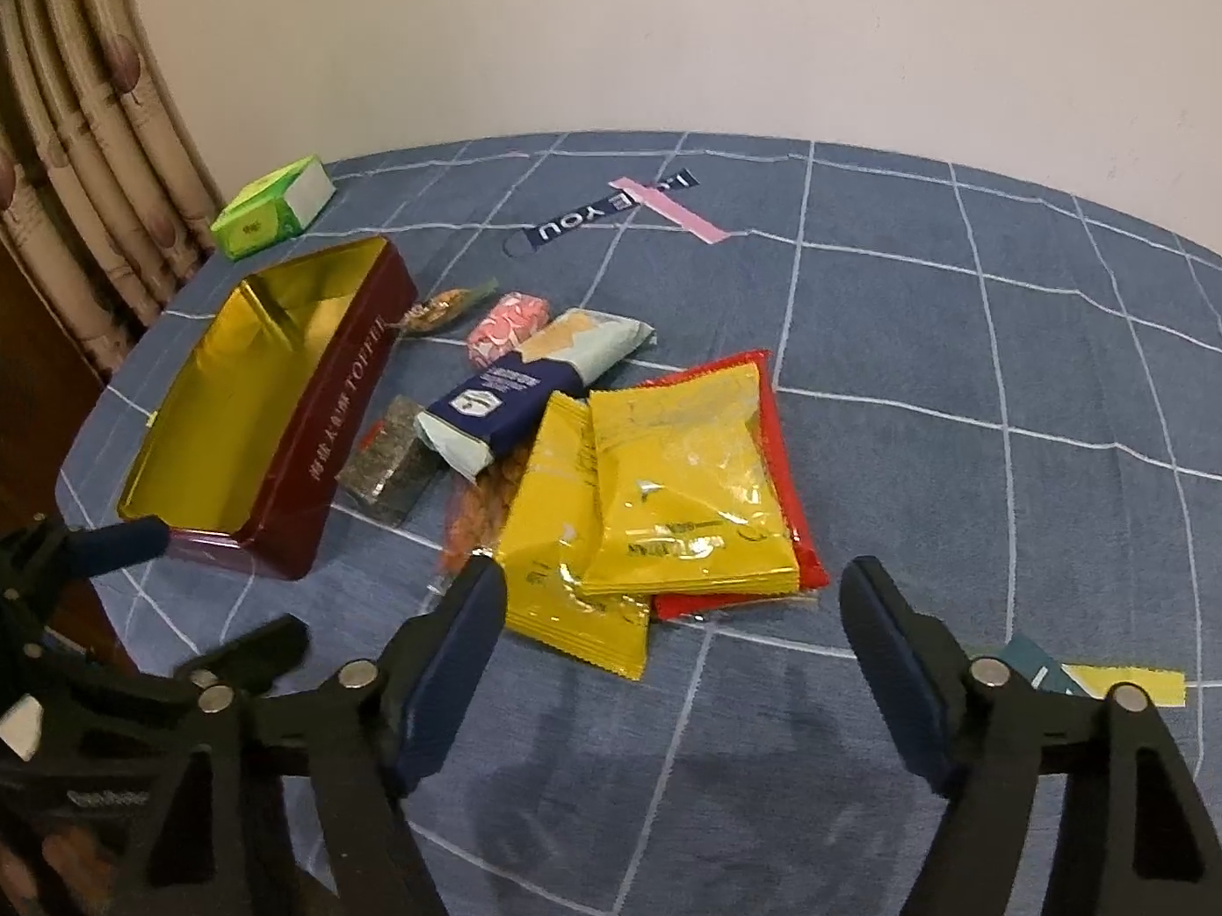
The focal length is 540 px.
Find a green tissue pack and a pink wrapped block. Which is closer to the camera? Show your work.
Green tissue pack: pixel (271, 205), depth ≈ 43.1 cm
Pink wrapped block: pixel (503, 326), depth ≈ 28.7 cm
Comparison: 28.7 < 43.1
Closer: pink wrapped block
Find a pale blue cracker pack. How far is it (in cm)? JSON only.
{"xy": [534, 394], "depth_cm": 24.1}
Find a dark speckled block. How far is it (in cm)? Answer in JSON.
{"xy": [385, 469], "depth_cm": 23.6}
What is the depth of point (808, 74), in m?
0.385
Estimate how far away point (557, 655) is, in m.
0.201
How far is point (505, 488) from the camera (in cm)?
22.8
